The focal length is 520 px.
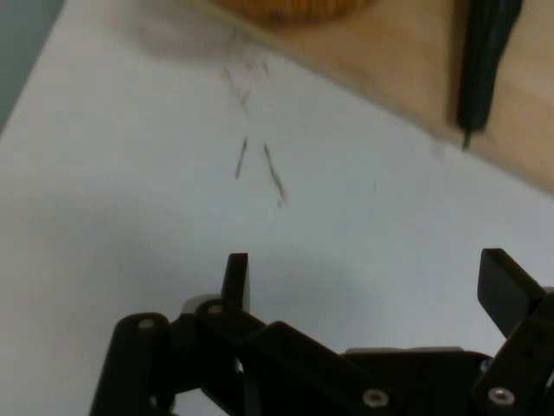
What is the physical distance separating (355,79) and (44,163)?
215 millimetres

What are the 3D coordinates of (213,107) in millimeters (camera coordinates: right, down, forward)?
(-43, -68, 353)

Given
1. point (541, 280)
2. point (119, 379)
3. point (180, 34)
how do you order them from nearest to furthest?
point (119, 379)
point (541, 280)
point (180, 34)

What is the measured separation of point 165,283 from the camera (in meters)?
0.329

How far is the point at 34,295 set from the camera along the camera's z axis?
1.100 feet

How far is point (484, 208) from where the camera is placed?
32.4 centimetres

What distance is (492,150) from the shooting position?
0.330 meters

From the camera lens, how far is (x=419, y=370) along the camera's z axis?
0.111 metres

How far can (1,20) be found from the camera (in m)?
0.378

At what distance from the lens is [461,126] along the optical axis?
0.330 metres

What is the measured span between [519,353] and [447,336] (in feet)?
0.698

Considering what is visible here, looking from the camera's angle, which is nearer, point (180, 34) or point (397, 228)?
point (397, 228)

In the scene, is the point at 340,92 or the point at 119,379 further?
the point at 340,92

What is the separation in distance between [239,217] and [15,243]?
0.147 meters

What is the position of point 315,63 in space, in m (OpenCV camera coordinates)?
(0.025, -0.096, 0.352)

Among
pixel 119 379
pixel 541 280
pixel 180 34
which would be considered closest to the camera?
pixel 119 379

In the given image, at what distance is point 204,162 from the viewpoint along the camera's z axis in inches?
13.58

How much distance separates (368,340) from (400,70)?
174 mm

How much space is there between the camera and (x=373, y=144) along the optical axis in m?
0.339

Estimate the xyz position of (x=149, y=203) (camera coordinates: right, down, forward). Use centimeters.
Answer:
(-8.4, -0.3, 34.2)

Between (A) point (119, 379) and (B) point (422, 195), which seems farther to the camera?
(B) point (422, 195)

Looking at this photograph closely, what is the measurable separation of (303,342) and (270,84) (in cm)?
26.4

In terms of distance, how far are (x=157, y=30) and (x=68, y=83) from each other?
0.072 metres
